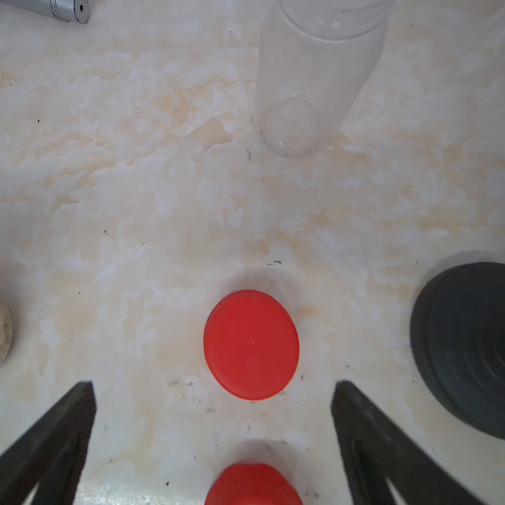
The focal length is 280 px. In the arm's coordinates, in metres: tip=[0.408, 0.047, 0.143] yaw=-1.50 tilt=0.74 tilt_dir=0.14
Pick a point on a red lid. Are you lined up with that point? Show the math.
Red lid: at (251, 335)
Where the gripper would land if it went straight down: (224, 365)
Error right in the image ≈ 0.019 m
Error up in the image ≈ 0.019 m
Image right, in the arm's axes = (cos(yaw), sin(yaw)) = (cos(-1.50), sin(-1.50)) = (0.071, -0.997)
Image up, in the arm's axes = (-sin(yaw), cos(yaw)) = (0.997, 0.071)
Move = error right × image right + error up × image up = 0.019 × (0.071, -0.997) + 0.019 × (0.997, 0.071) = (0.020, -0.018) m
Goal = tip + move = (0.408, 0.047) + (0.020, -0.018) = (0.428, 0.029) m
Distance to move = √(0.020² + (-0.018)²) = 0.027 m
Lined up (within 0.02 m)? 0.027 ≥ 0.02, so no
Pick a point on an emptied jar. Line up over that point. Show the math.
Emptied jar: at (321, 37)
Where the gripper would land if it went straight down: (224, 365)
Error right in the image ≈ 0.052 m
Error up in the image ≈ 0.156 m
Image right, in the arm's axes = (cos(yaw), sin(yaw)) = (cos(-1.50), sin(-1.50)) = (0.071, -0.997)
Image up, in the arm's axes = (-sin(yaw), cos(yaw)) = (0.997, 0.071)
Move = error right × image right + error up × image up = 0.052 × (0.071, -0.997) + 0.156 × (0.997, 0.071) = (0.159, -0.041) m
Goal = tip + move = (0.408, 0.047) + (0.159, -0.041) = (0.567, 0.006) m
Distance to move = √(0.159² + (-0.041)²) = 0.164 m
Already lined up (within 0.02 m)? 0.164 ≥ 0.02, so no
